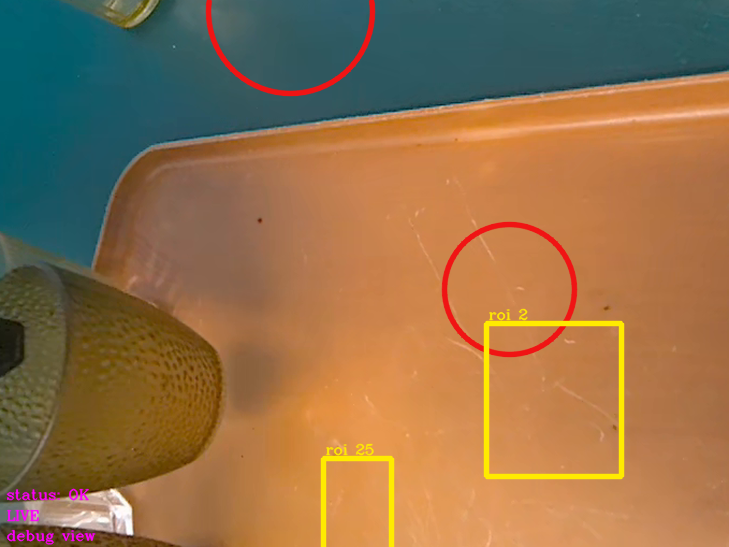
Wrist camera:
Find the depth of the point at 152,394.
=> 26.9cm
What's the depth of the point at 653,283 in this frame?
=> 24.0cm
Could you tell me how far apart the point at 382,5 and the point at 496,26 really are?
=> 7.1cm
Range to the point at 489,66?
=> 30.4cm
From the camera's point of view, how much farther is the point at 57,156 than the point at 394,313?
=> 20.8cm
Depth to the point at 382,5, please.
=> 35.2cm
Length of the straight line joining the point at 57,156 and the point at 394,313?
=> 32.3cm
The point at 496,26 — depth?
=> 30.7cm
